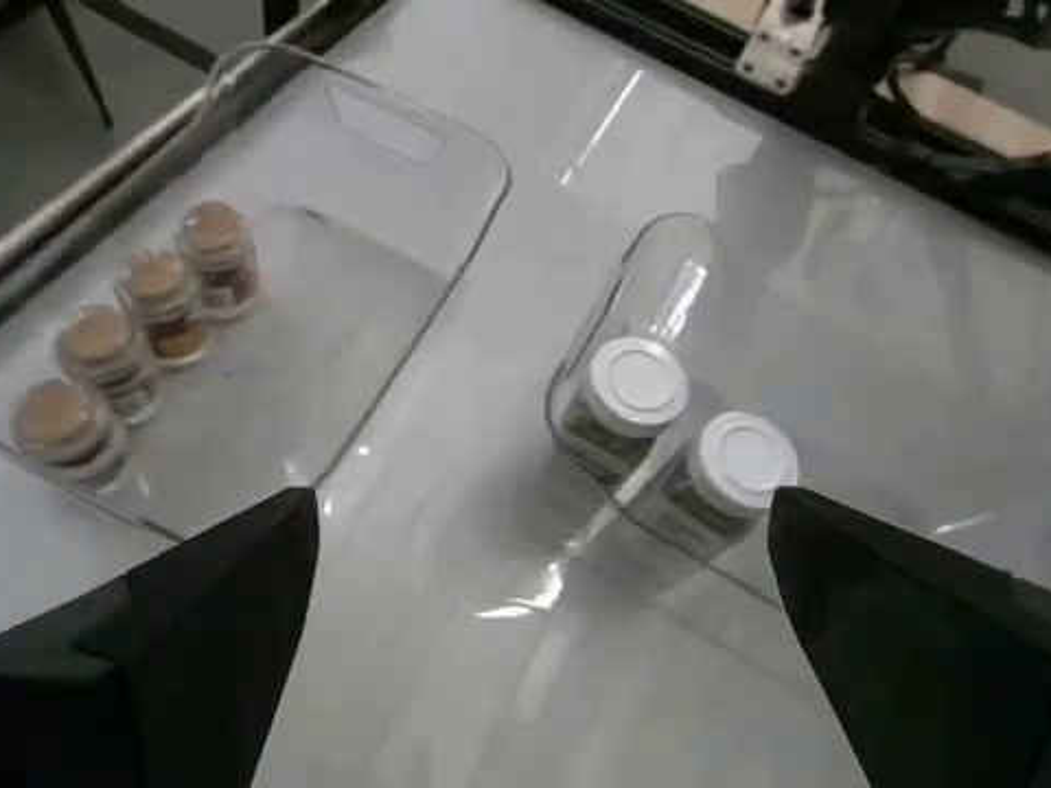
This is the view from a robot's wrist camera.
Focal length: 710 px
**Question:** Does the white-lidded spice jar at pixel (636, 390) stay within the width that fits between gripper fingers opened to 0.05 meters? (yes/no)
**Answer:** yes

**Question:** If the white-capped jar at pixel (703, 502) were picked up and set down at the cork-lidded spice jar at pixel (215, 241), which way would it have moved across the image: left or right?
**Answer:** left

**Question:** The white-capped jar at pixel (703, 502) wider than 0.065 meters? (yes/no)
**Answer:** no

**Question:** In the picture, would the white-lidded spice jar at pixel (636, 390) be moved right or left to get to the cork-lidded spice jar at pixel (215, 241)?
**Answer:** left

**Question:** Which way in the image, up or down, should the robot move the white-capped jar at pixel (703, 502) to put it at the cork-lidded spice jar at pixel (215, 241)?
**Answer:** up

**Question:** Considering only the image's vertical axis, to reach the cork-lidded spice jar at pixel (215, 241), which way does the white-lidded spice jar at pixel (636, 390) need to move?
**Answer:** up

